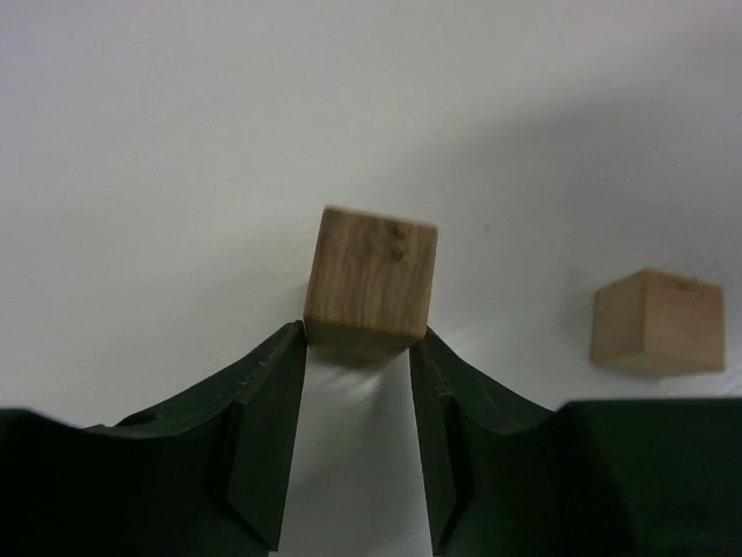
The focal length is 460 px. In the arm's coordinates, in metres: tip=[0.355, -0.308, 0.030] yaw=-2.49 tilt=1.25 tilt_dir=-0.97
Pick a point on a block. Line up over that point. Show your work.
Block: pixel (366, 306)
Spot straight below the gripper: (354, 335)
Error right in the picture: about -0.002 m
Error up in the picture: about -0.004 m
Picture right, in the arm's axes = (cos(yaw), sin(yaw)) = (cos(-2.49), sin(-2.49)) = (-0.795, -0.606)
Picture up, in the arm's axes = (-sin(yaw), cos(yaw)) = (0.606, -0.795)
Move = error right * picture right + error up * picture up = -0.002 * (-0.795, -0.606) + (-0.004) * (0.606, -0.795) = (-0.001, 0.004) m
New position = tip + move = (0.355, -0.308) + (-0.001, 0.004) = (0.354, -0.304) m
Distance to move = sqrt((-0.001)^2 + 0.004^2) = 0.004 m
Lined up before the move (within 0.02 m)? 0.004 < 0.02, so yes
